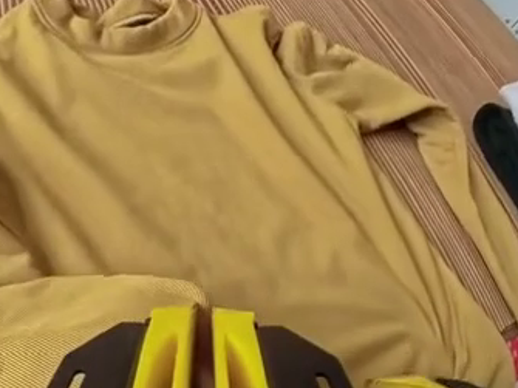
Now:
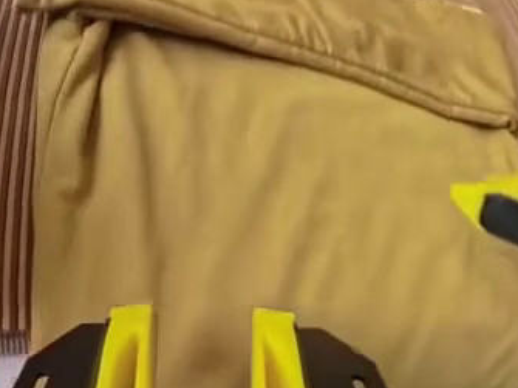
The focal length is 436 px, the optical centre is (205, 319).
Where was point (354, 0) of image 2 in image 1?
[128, 92]
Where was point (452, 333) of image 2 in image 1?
out of view
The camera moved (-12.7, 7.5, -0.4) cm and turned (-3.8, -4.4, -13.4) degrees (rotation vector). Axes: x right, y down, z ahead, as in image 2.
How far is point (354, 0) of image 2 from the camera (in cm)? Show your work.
In image 1: (128, 92)
Lens distortion: too large to triangulate
Depth by eye ≈ 32.2 cm
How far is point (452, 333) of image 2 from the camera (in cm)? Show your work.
In image 1: out of view, so can't triangulate
Depth by eye ≈ 26.0 cm
